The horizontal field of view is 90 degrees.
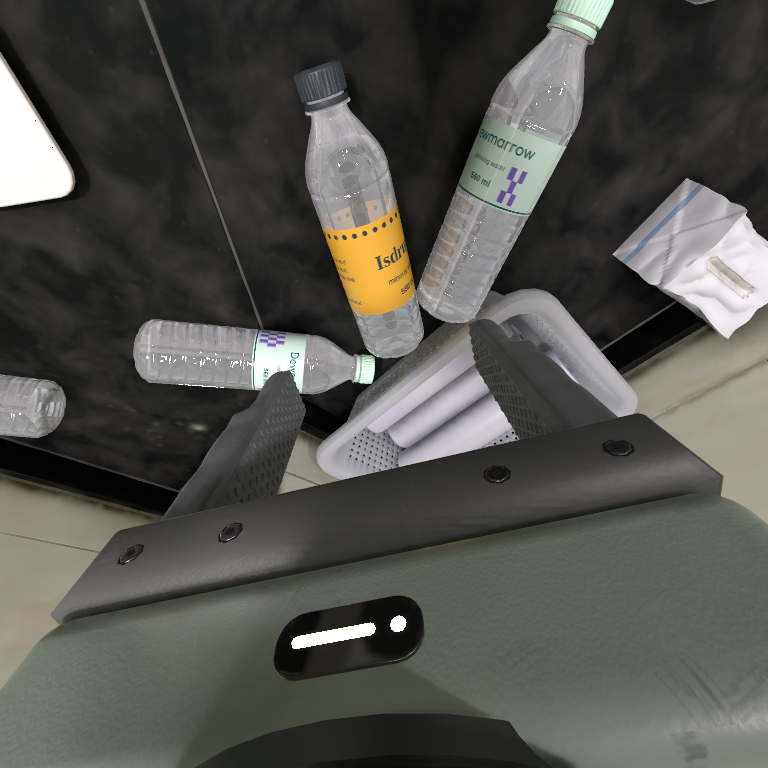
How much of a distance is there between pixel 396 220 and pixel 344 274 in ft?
0.201

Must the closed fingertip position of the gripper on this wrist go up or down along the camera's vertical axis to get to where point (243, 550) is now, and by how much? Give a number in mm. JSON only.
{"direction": "down", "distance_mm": 36}

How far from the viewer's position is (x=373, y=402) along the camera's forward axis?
0.384 metres

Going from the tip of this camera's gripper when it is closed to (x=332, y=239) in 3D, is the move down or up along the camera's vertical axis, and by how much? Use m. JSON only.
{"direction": "up", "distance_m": 0.108}

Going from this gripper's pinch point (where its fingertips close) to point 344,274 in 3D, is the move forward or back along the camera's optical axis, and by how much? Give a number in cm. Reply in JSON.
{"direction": "forward", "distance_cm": 14.2}

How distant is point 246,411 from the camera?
150 millimetres

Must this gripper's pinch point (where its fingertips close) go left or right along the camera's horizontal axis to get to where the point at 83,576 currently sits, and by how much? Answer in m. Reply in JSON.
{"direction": "left", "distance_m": 0.056}

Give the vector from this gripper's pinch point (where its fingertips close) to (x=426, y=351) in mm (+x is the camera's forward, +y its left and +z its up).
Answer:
(227, -46, 28)

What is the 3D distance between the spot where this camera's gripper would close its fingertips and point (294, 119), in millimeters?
232

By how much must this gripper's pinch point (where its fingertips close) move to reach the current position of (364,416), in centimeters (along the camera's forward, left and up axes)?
(20.1, 2.0, -4.0)

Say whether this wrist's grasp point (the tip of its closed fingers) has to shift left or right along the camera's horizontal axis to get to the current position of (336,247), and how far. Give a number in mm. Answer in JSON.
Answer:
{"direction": "left", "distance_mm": 38}

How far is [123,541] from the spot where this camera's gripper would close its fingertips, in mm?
126

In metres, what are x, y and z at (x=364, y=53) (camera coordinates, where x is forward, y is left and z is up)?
(0.269, 0.014, 0.233)

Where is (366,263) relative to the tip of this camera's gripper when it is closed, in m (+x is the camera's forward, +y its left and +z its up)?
(0.124, 0.014, 0.090)

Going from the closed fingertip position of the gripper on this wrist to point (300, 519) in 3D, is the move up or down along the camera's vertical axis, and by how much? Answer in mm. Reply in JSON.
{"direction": "down", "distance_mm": 32}

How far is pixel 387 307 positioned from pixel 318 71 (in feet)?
0.552

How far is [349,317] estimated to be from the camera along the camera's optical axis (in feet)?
1.372

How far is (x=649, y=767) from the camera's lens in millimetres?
34

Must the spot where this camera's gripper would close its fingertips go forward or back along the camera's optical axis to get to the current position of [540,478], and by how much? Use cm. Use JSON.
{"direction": "back", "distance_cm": 12.2}

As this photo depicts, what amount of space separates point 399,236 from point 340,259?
5.2cm
